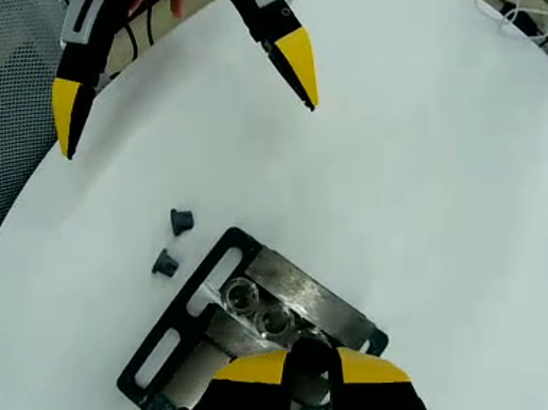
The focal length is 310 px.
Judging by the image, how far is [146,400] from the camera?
0.534ft

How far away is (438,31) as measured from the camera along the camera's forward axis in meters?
0.28

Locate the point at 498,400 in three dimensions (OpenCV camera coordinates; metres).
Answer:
(0.193, 0.177, 0.175)

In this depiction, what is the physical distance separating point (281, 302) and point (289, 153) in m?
0.12

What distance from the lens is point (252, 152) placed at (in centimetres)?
22.7

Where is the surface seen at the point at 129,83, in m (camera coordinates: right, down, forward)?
(-0.134, -0.110, 0.242)

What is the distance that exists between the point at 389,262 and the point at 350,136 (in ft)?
0.34

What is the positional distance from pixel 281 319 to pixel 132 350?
11.8 cm

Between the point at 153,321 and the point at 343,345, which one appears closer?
the point at 343,345

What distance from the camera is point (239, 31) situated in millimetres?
263

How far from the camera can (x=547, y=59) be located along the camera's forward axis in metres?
0.30

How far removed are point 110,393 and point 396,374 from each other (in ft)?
0.67

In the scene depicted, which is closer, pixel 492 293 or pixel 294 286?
pixel 294 286

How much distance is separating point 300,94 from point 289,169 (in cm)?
6.4

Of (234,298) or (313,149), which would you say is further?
(313,149)

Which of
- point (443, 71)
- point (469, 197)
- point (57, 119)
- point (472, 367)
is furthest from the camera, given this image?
point (443, 71)

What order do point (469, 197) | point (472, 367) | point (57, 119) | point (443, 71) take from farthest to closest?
point (443, 71)
point (469, 197)
point (472, 367)
point (57, 119)

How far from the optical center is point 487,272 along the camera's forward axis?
0.21 meters

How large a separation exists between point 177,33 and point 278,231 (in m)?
0.22

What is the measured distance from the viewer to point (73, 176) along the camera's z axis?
8.51 inches

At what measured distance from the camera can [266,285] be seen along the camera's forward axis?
0.16 meters

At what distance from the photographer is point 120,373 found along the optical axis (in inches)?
7.02

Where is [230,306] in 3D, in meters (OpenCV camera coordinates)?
(-0.023, 0.052, 0.152)
